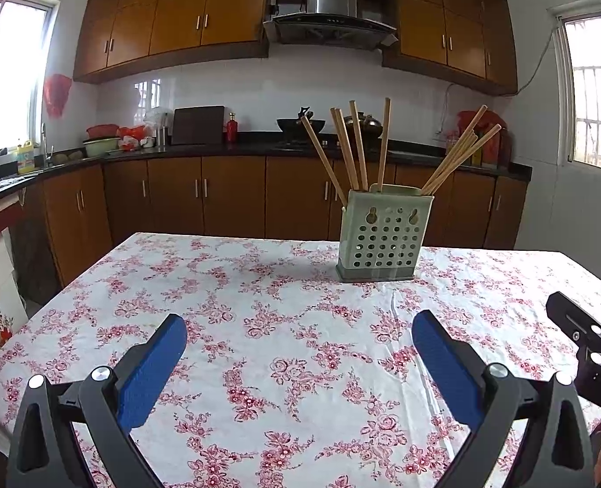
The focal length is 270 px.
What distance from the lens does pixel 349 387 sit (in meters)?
0.23

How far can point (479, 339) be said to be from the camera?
0.916ft

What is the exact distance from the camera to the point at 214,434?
17.0cm

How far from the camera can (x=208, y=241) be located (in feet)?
1.70

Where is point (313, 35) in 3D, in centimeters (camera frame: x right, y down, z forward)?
(9.0, -144.4, 148.8)

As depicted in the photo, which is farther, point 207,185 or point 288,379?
point 207,185

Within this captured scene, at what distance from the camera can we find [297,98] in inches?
72.38

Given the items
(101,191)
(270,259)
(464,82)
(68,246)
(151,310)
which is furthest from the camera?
(464,82)

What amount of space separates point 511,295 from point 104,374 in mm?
543

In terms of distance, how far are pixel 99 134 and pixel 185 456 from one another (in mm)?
2303

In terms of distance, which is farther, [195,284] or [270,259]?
[270,259]

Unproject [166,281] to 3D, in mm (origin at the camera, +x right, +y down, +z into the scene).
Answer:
(-203, 58, 377)

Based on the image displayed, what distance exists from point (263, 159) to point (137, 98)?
4.771 feet

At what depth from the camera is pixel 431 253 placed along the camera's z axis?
53.6cm

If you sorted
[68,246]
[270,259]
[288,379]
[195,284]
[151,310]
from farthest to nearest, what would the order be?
[68,246] > [270,259] > [195,284] > [151,310] > [288,379]

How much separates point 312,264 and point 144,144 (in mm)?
2035

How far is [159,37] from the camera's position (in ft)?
4.24

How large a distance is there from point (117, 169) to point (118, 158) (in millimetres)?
68

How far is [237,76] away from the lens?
1.76m

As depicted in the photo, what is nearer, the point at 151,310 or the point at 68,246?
the point at 151,310

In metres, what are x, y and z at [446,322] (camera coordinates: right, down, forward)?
(0.195, 0.106, 0.318)

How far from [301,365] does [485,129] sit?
222.2 centimetres

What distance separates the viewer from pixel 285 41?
5.307 feet
